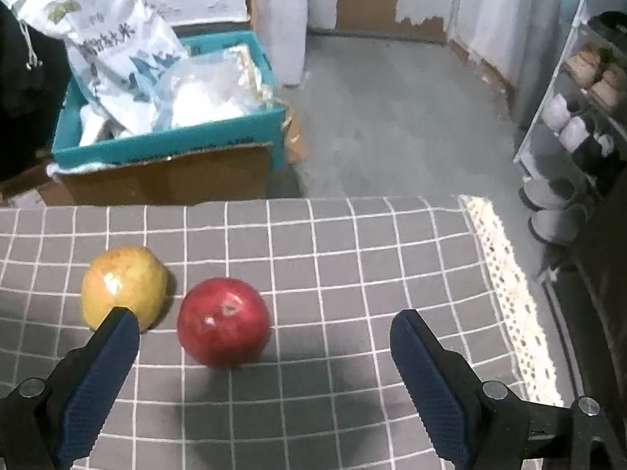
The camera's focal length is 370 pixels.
Prompt: width of the red apple @ column 223, row 330? [centimetres] Round it. Tell me briefly.
Response: The red apple @ column 223, row 330 measures 7 cm across.

Prompt: Compare the depth of the teal-rimmed cardboard box @ column 168, row 166 and the grey checked tablecloth @ column 281, row 458; which is closer to the camera? Use a full sentence.
Response: For the teal-rimmed cardboard box @ column 168, row 166 versus the grey checked tablecloth @ column 281, row 458, closer to the camera is the grey checked tablecloth.

Prompt: Can you tell how far the yellow-green mango @ column 125, row 288 is from the camera? [centimetres] Round it. Use a full sentence.
Response: The photo places the yellow-green mango @ column 125, row 288 at a depth of 26 cm.

Prompt: What is the distance between the camera and the red apple @ column 223, row 330? [centimetres] Round it. Use a full sentence.
Response: The camera sees the red apple @ column 223, row 330 at a depth of 25 cm.

